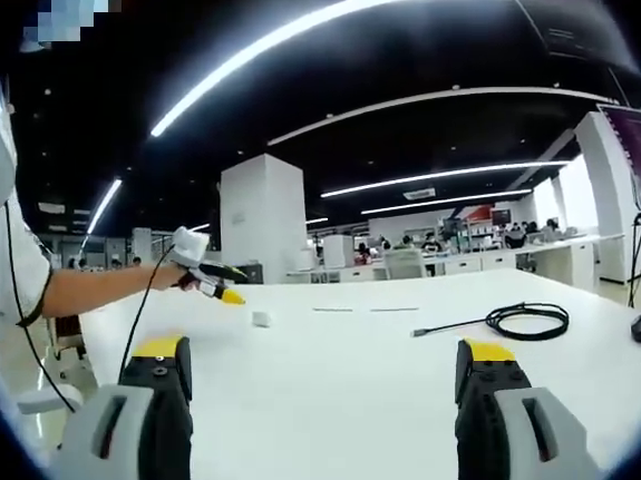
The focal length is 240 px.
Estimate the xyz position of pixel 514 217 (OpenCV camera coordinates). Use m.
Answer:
(5.166, -0.601, 4.672)

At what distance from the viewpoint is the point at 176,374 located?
0.234 ft

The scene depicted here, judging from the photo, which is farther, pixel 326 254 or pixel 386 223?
pixel 386 223

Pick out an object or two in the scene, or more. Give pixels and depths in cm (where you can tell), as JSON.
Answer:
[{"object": "adapter", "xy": [261, 319], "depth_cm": 52.3}, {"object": "cable", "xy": [524, 321]}]

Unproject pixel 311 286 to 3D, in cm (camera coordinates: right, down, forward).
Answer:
(-4.9, 25.8, 127.8)

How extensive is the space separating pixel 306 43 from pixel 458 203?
5.23m

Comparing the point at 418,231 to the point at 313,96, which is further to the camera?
the point at 418,231

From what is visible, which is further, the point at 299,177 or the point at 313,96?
the point at 299,177

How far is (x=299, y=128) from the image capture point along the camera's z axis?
3086mm

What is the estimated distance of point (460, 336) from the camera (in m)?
0.31

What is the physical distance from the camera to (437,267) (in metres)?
2.44

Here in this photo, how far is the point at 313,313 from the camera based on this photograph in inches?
24.66

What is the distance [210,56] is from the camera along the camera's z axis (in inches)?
60.80

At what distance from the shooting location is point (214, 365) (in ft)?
0.95

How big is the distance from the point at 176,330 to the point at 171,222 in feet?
19.75

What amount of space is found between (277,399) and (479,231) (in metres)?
6.45

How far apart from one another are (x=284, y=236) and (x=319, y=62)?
8.407 feet

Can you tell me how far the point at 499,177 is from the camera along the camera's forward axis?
455.1cm
